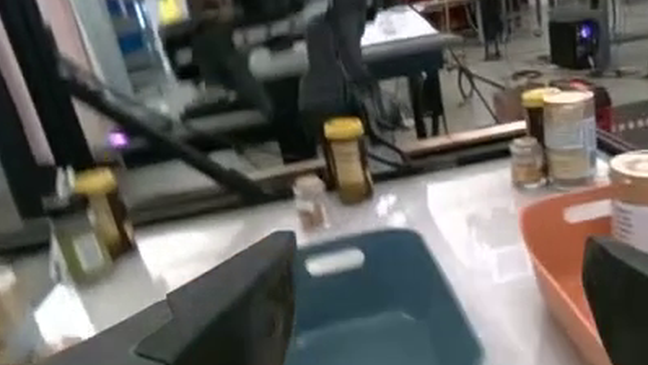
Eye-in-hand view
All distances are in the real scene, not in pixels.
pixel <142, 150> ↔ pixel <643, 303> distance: 1218 mm
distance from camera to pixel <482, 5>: 3954 mm
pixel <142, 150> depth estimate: 1211 mm
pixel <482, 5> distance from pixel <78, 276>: 3917 mm
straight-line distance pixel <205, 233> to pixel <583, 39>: 3715 mm
